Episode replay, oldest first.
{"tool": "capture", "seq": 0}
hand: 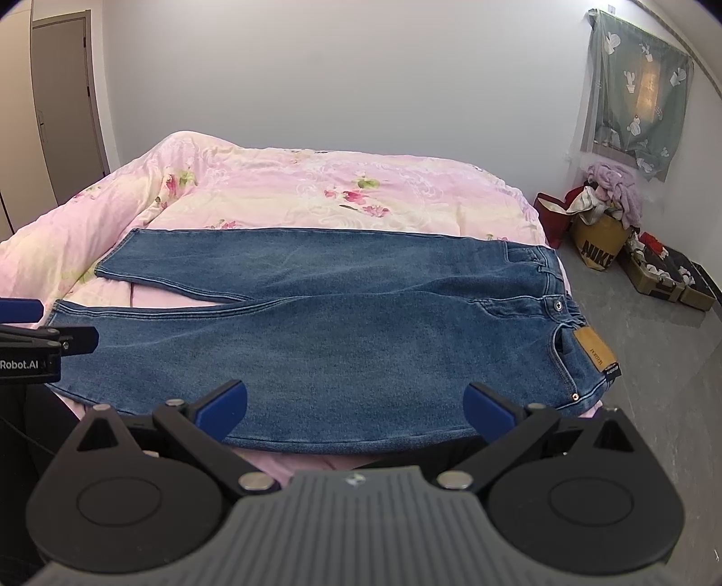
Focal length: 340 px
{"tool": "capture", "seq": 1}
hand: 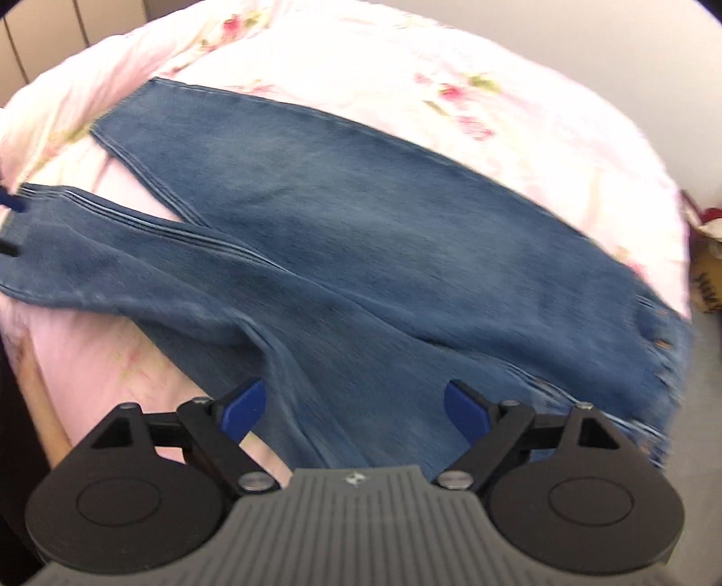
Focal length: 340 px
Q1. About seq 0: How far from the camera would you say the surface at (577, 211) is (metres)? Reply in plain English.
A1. Seen from the camera, the surface at (577, 211) lies at a depth of 1.72 meters.

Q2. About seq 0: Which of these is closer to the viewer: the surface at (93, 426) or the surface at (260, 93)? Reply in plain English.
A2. Of the surface at (260, 93) and the surface at (93, 426), the one nearer the lens is the surface at (93, 426).

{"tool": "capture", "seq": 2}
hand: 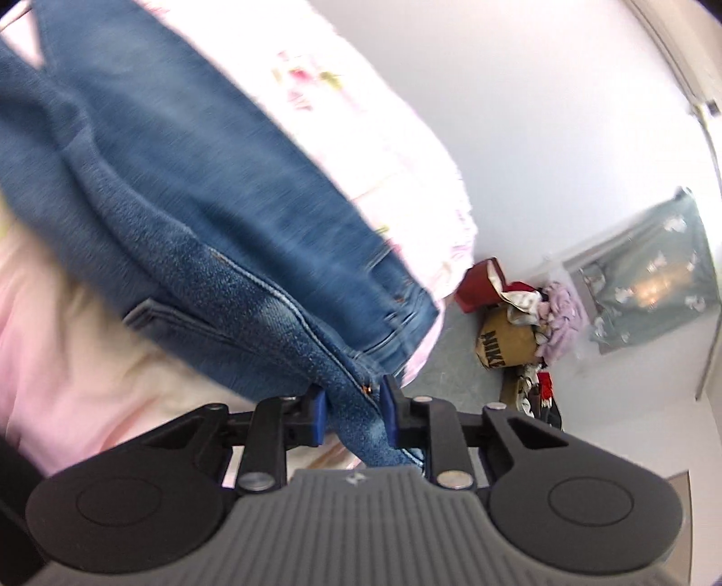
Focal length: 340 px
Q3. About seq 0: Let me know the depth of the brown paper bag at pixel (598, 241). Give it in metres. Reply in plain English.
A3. The brown paper bag at pixel (598, 241) sits 1.67 meters from the camera.

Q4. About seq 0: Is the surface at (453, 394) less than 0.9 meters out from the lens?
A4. Yes.

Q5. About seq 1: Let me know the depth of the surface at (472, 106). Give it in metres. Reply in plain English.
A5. The distance from the camera to the surface at (472, 106) is 0.41 meters.

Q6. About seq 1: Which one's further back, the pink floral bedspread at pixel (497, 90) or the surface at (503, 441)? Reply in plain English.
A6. Of the pink floral bedspread at pixel (497, 90) and the surface at (503, 441), the one farther from the camera is the pink floral bedspread at pixel (497, 90).

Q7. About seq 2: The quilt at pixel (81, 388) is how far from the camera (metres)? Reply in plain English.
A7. The depth of the quilt at pixel (81, 388) is 0.17 meters.

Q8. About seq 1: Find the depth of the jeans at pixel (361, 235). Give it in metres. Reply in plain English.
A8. Looking through the camera, the jeans at pixel (361, 235) is about 0.29 meters away.

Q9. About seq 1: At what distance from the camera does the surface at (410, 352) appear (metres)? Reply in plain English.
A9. The depth of the surface at (410, 352) is 0.23 meters.

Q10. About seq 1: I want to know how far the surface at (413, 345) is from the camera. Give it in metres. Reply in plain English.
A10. The depth of the surface at (413, 345) is 0.24 meters.

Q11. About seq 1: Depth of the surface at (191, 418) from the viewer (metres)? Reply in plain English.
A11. The z-distance from the camera to the surface at (191, 418) is 0.08 meters.

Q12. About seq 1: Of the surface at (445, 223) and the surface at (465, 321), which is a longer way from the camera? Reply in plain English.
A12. Checking the surface at (445, 223) against the surface at (465, 321), the farther from the camera turns out to be the surface at (445, 223).

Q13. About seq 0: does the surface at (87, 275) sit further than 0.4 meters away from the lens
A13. Yes.

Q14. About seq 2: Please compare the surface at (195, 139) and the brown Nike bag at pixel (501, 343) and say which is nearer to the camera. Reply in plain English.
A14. Comparing the surface at (195, 139) with the brown Nike bag at pixel (501, 343), the nearer to the camera is the surface at (195, 139).

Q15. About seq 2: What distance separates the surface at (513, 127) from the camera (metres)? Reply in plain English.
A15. From the lens, the surface at (513, 127) is about 1.47 meters away.

